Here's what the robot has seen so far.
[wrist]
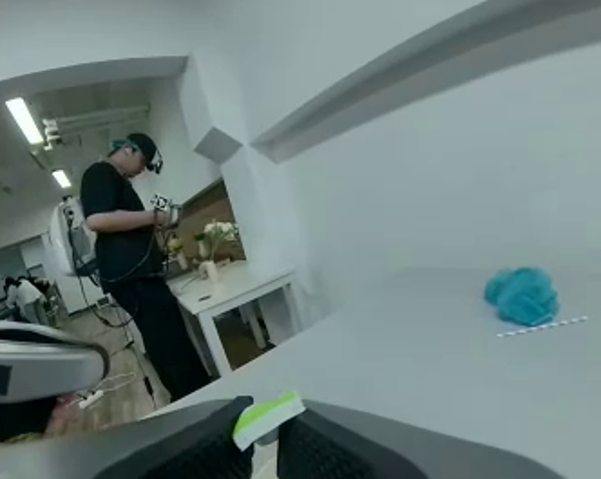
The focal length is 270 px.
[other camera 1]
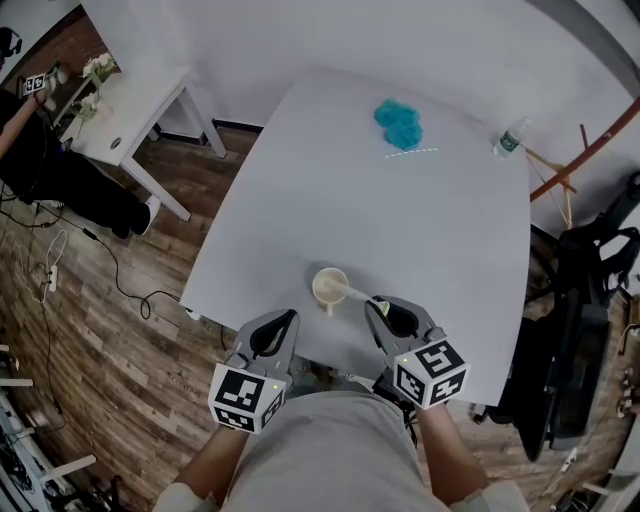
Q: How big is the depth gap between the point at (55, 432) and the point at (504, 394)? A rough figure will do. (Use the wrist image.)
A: 0.9 m.
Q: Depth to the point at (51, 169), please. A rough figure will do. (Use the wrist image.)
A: 3.2 m.
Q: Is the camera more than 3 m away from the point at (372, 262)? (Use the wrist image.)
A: No.
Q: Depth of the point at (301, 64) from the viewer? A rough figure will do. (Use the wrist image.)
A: 1.0 m.
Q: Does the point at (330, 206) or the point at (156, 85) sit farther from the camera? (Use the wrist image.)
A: The point at (156, 85).
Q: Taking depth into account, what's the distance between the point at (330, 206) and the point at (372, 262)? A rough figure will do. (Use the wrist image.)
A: 0.3 m.
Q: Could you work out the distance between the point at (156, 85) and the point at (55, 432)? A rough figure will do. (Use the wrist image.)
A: 3.3 m.
